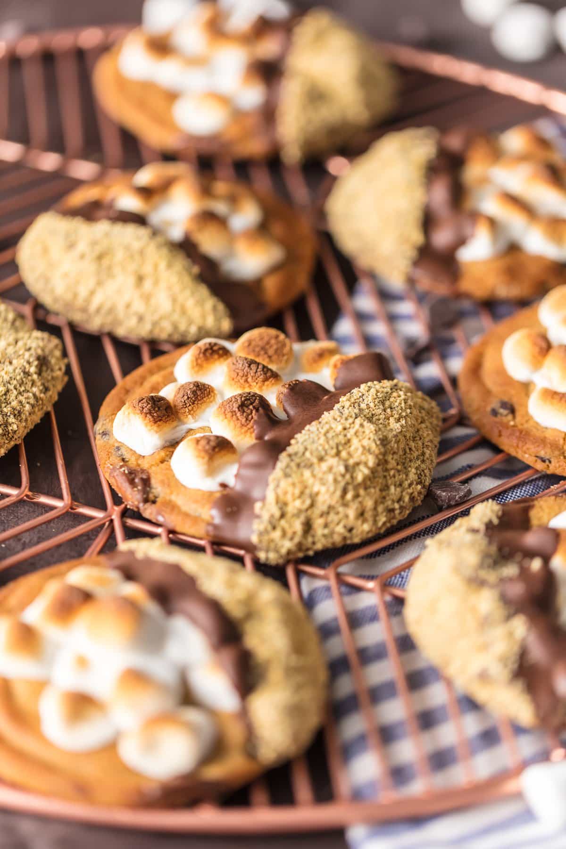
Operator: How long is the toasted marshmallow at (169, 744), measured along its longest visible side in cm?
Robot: 2.1 centimeters
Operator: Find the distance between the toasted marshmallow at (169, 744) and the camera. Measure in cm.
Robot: 28.0 centimeters
